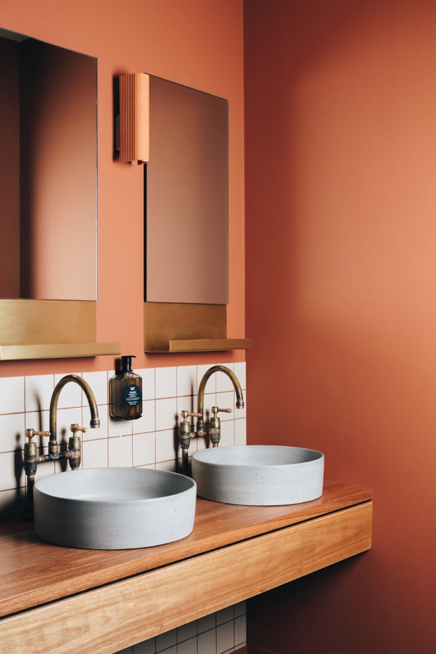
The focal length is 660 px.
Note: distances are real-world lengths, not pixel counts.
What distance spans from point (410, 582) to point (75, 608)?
3.97 feet

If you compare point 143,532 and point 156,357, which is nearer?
point 143,532

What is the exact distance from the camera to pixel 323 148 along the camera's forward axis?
2.40m

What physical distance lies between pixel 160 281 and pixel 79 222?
384 millimetres

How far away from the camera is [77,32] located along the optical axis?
6.78 ft

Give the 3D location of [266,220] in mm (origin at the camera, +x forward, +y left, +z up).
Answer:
(2592, -190, 420)

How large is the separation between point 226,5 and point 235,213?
2.68ft

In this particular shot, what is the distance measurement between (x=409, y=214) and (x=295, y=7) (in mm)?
968

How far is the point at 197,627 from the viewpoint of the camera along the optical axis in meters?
2.38

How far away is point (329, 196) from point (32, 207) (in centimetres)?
105

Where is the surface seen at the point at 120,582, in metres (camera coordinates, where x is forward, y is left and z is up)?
(1.48, 0.22, -0.57)

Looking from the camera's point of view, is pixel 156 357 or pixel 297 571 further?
pixel 156 357

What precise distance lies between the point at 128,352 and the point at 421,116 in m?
1.23

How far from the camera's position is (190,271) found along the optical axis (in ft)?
7.96

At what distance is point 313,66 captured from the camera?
2436 mm

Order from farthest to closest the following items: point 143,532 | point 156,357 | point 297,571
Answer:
point 156,357 → point 297,571 → point 143,532

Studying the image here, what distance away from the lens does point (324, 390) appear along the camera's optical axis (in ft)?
7.87

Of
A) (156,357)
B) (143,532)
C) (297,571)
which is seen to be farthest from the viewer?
(156,357)

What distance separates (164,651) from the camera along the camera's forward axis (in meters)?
2.25

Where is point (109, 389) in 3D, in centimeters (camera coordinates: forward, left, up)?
(213, 35, -20)

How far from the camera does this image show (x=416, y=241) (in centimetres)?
214

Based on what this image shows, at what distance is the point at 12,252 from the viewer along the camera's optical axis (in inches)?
74.4

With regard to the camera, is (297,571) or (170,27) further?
(170,27)
